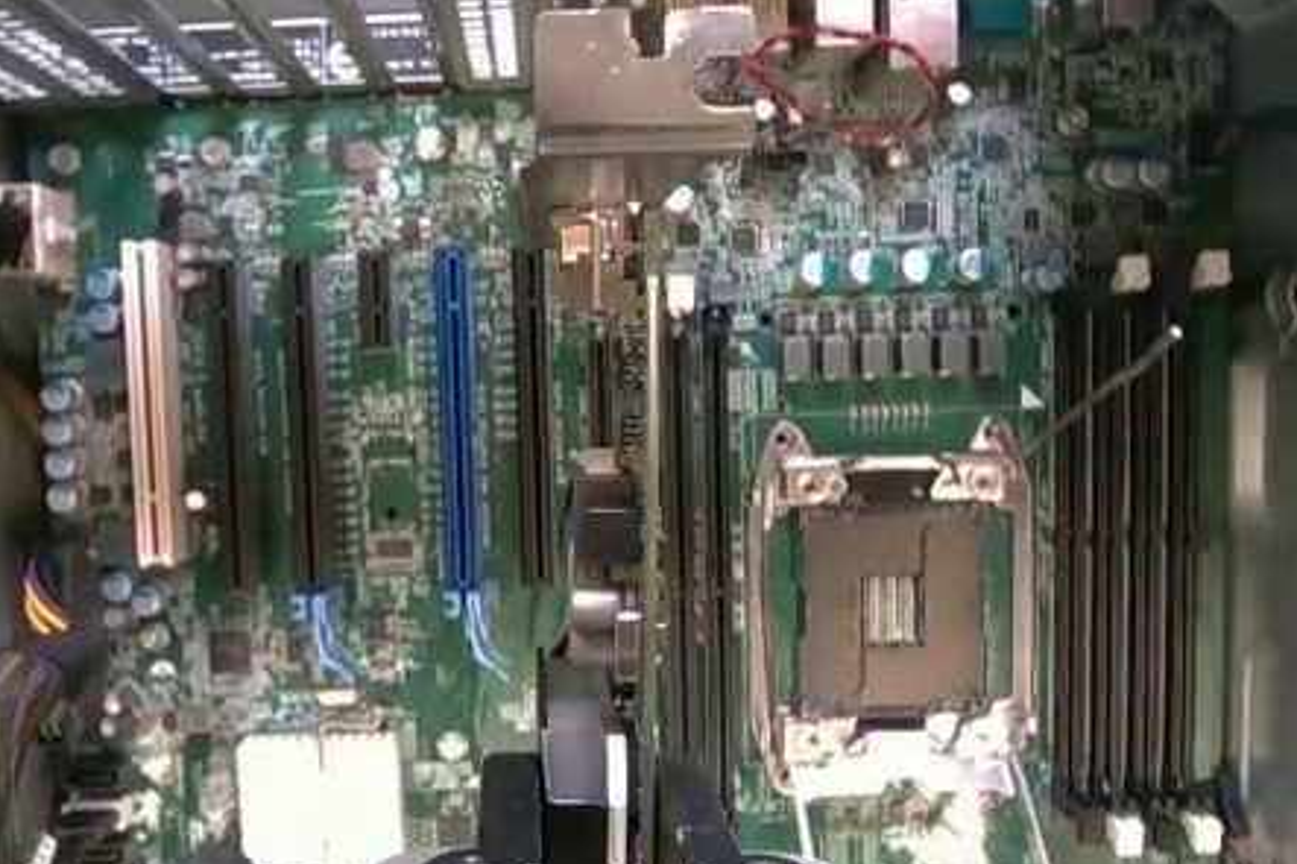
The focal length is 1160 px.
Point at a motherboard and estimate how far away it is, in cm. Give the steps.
Location: (352, 399)
Edges: (48, 473), (1219, 473)
Size in pixels = 1219 - 48 = 1171 px
True size ~ 31.6 cm
Distance = focal length * true size / size in pixels = 1160 * 31.6 / 1171 = 31.3 cm
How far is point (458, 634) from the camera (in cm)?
31.7
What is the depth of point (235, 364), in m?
0.31
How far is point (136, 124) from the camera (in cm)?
31.2
